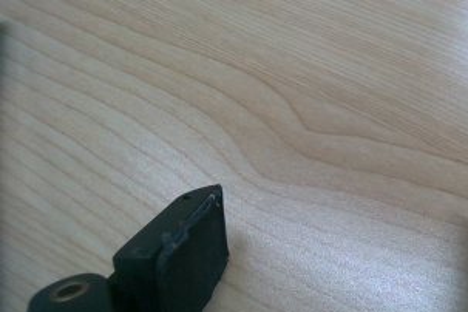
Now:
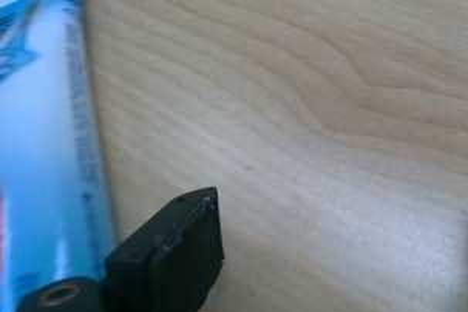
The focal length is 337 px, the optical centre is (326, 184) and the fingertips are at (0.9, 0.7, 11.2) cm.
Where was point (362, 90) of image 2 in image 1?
[301, 136]
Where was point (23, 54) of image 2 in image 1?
out of view
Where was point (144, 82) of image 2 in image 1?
[60, 121]
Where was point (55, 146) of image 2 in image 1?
out of view
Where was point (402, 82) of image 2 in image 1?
[343, 129]
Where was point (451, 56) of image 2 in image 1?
[394, 103]
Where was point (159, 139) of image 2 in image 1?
[70, 187]
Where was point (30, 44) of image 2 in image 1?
out of view
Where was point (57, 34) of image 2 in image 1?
out of view
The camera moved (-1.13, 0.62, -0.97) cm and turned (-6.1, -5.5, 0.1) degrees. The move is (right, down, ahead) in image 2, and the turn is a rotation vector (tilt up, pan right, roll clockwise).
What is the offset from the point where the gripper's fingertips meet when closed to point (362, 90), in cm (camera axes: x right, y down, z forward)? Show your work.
Match in image 1: (301, 136)
Lens distortion: small
Without the rotation = (301, 136) rotated by (6.1, 5.5, -0.1) degrees = (333, 99)
Shift in x = 333 - 362 = -29 px
Pixels from centre = 333 - 326 = 7 px
Depth = (focal length * move right - pixels from centre * move ahead) / shift = (337 * (-1.13) - 7 * (-0.97)) / (-29) = (-380.81 - (-6.79)) / (-29) = -374.02 / (-29) = 12.9 cm
Right of the camera = (x - centre x) * depth / focal length = (362 - 326) * 12.9 / 337 = 1.4 cm
Down from the camera = (y - centre y) * depth / focal length = (90 - 184) * 12.9 / 337 = -3.6 cm
Offset = (right, down, depth) - fingertips = (1.4, -3.6, 12.9) - (0.9, 0.7, 11.2) = (0.5, -4.3, 1.7) cm
Between the fingers? no
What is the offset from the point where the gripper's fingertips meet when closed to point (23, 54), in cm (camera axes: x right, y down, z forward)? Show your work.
Match in image 1: out of view, so can't triangulate
Depth by eye ~ 12.1 cm
Right of the camera = (x - centre x) * depth / focal length = (23 - 326) * 12.1 / 337 = -10.9 cm
Down from the camera = (y - centre y) * depth / focal length = (54 - 184) * 12.1 / 337 = -4.7 cm
Offset = (right, down, depth) - fingertips = (-10.9, -4.7, 12.1) - (0.9, 0.7, 11.2) = (-11.8, -5.4, 0.9) cm
Between the fingers? no
